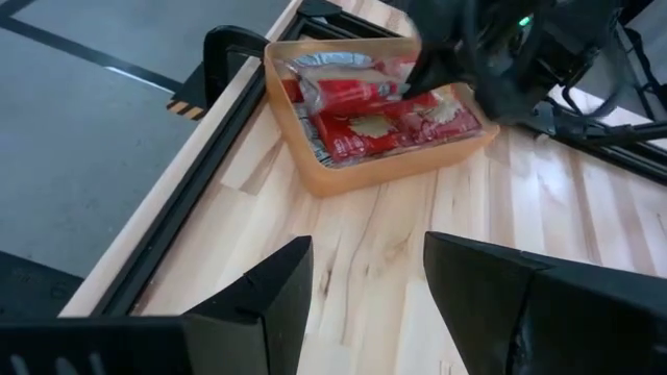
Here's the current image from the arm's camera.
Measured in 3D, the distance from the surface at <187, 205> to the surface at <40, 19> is 167.0 centimetres.
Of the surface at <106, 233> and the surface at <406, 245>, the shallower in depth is the surface at <406, 245>.
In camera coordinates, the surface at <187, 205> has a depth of 31.2 centimetres.
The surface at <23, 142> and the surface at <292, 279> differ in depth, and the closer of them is the surface at <292, 279>.
